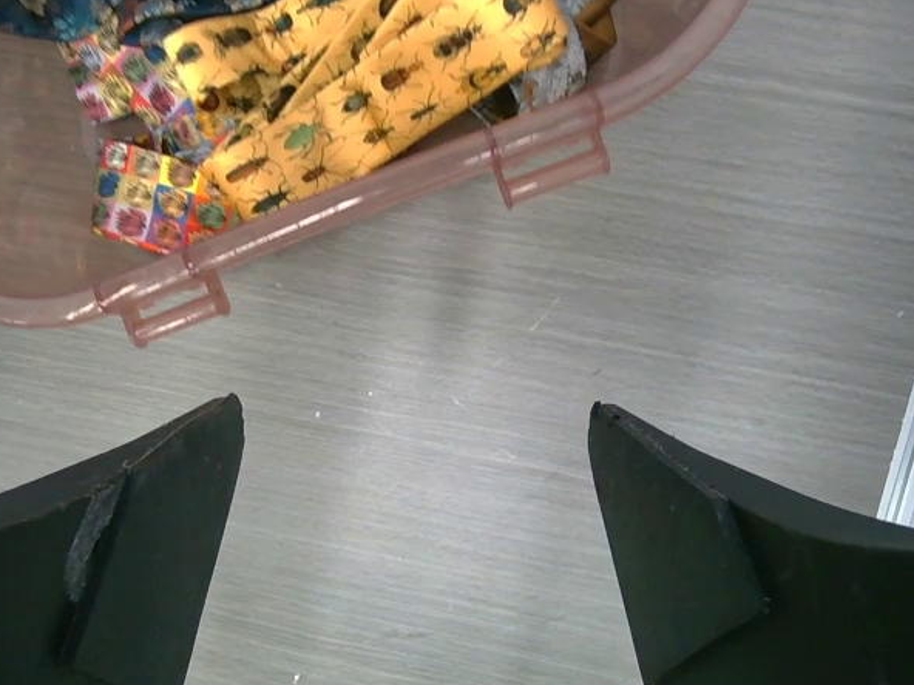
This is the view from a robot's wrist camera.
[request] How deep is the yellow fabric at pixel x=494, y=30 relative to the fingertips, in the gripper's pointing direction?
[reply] approx. 22.4 cm
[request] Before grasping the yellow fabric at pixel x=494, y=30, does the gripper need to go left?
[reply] no
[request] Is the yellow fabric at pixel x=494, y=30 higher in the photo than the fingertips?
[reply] yes
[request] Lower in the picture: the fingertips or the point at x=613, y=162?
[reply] the fingertips
